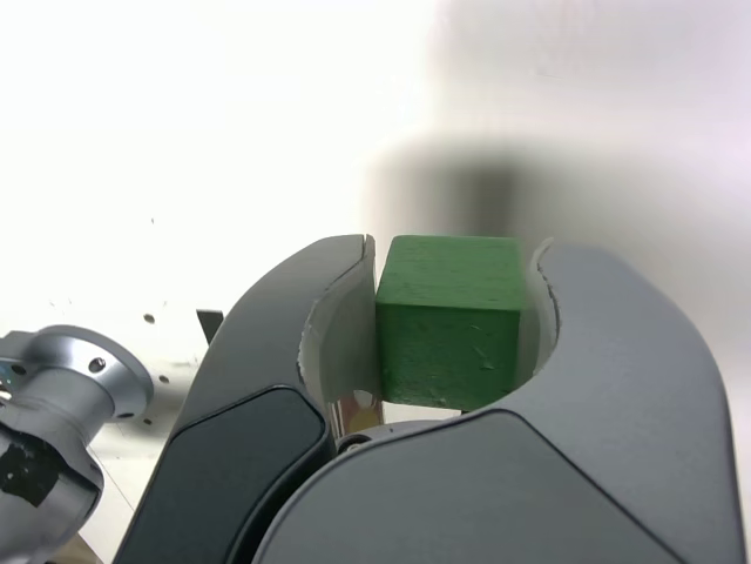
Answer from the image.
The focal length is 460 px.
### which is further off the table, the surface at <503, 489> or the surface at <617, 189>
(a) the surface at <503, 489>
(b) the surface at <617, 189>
a

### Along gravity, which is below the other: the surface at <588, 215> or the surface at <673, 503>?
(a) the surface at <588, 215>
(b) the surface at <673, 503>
a

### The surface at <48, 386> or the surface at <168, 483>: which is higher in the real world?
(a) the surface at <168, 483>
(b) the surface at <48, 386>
a

